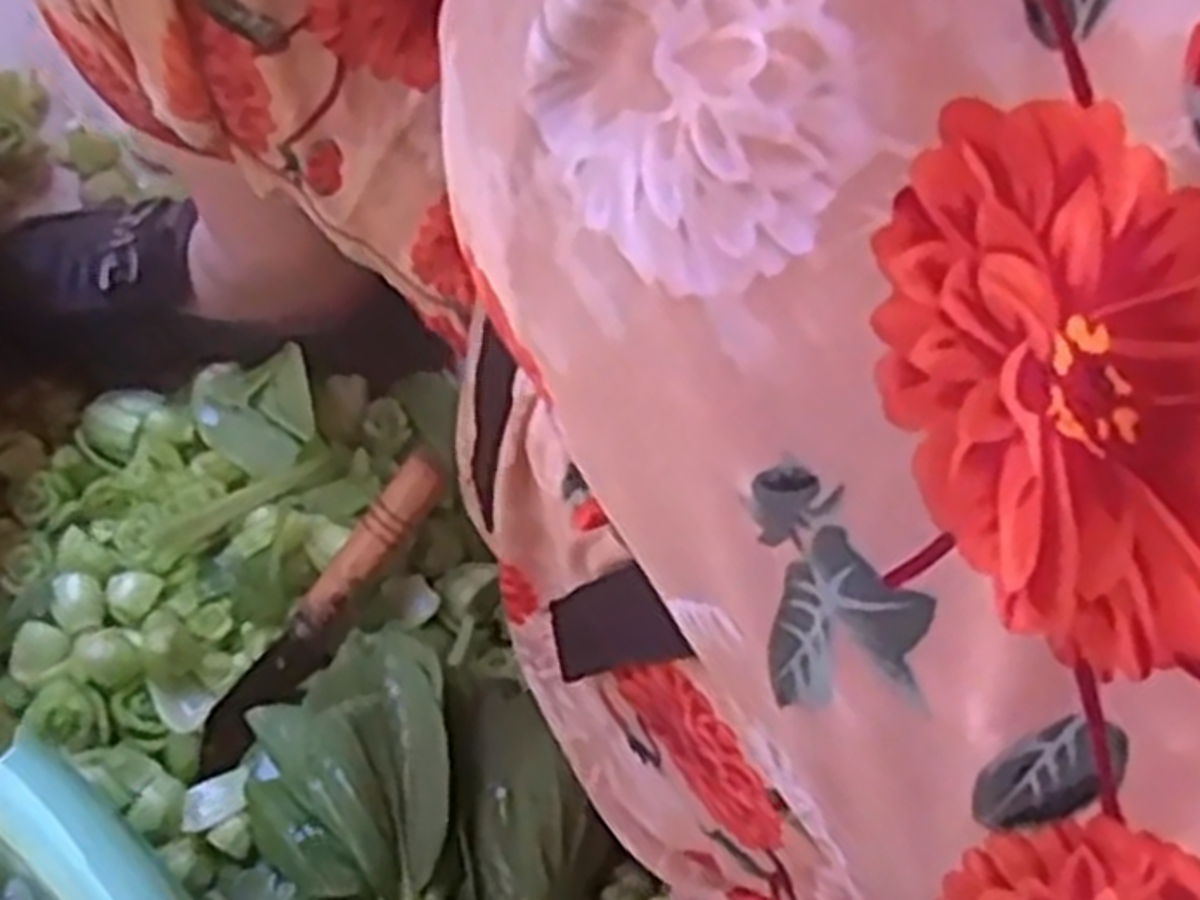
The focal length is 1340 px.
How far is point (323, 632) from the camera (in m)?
0.640
